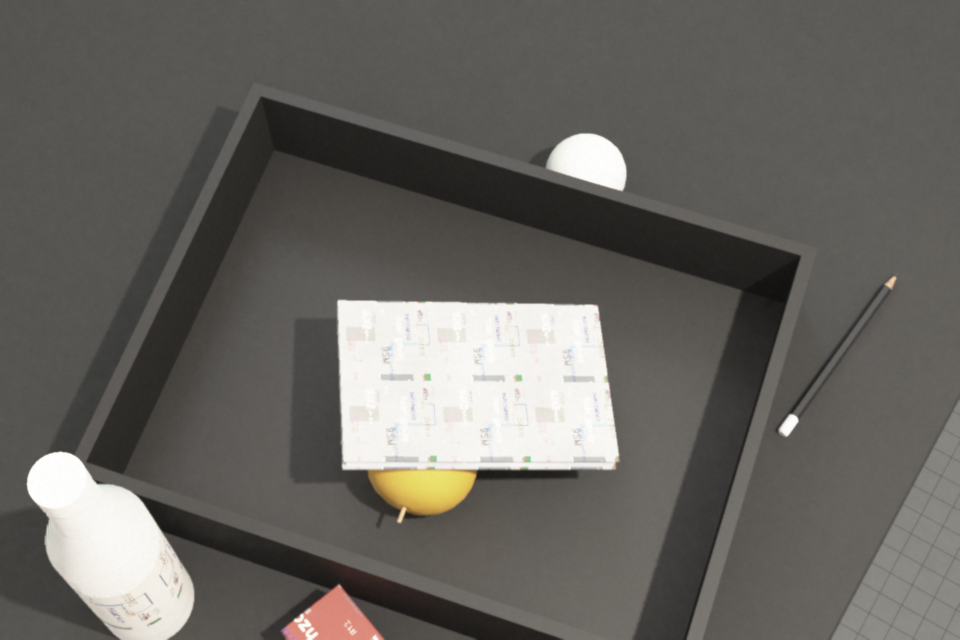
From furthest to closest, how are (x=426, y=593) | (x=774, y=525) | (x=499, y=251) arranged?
(x=499, y=251) → (x=774, y=525) → (x=426, y=593)

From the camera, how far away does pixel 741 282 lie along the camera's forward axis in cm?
111.3

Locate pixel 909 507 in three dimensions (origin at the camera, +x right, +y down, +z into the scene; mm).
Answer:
(525, 229, 1970)

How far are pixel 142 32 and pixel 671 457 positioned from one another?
0.517 meters

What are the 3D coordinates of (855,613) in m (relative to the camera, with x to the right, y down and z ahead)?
(0.446, 0.349, 1.916)

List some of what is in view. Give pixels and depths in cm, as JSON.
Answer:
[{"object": "pencil", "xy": [836, 358], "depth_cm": 109.6}, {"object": "book", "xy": [473, 386], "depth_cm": 101.8}]

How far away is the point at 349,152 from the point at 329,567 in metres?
0.310

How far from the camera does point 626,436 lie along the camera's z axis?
1079 millimetres

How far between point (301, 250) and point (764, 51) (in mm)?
379

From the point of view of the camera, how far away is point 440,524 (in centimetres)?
105.5

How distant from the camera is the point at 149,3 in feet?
4.060

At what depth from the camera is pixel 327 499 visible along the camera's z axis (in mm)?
1064

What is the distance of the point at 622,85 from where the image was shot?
3.936ft

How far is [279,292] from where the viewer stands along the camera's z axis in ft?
3.702

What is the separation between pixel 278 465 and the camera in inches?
42.29

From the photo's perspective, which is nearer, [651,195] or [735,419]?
[735,419]

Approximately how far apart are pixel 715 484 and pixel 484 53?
375 mm

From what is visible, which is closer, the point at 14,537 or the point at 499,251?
the point at 14,537
